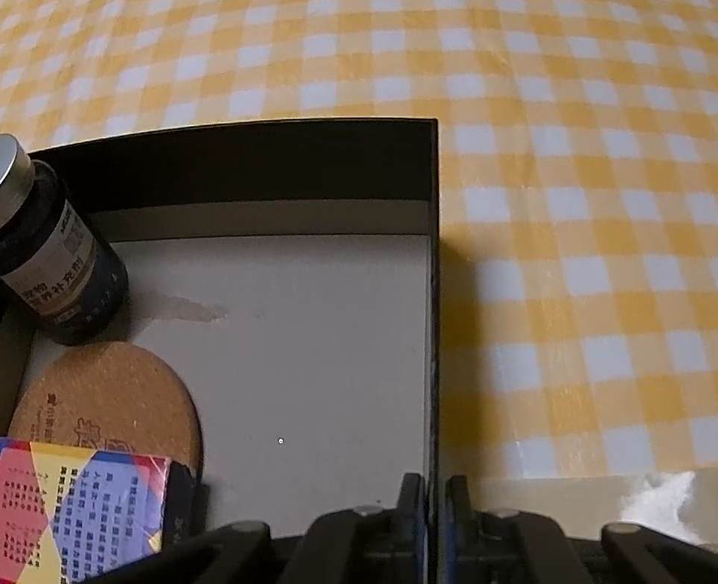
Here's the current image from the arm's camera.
Input: What's the camera's distance to pixel (603, 48)?
A: 29.0 cm
B: 44.2 cm
C: 19.0 cm
D: 67.5 cm
Output: A
Input: What's the camera's distance to pixel (661, 524)?
A: 9.8 cm
B: 16.4 cm
Output: B
Input: What's the camera's distance to pixel (178, 469)?
A: 17.8 cm
B: 80.2 cm
C: 37.8 cm
Output: A
Input: What's the camera's distance to pixel (315, 567)?
A: 25.6 cm
B: 7.0 cm
C: 13.4 cm
Output: B
Input: What's the camera's distance to pixel (245, 391)?
A: 21.1 cm
B: 41.5 cm
Output: A
Input: What's the camera's distance to pixel (38, 44)?
A: 53.7 cm
B: 33.7 cm
Output: B
Input: What's the range from the camera to pixel (527, 252)?
A: 15.2 cm
B: 34.9 cm
C: 23.0 cm
Output: C
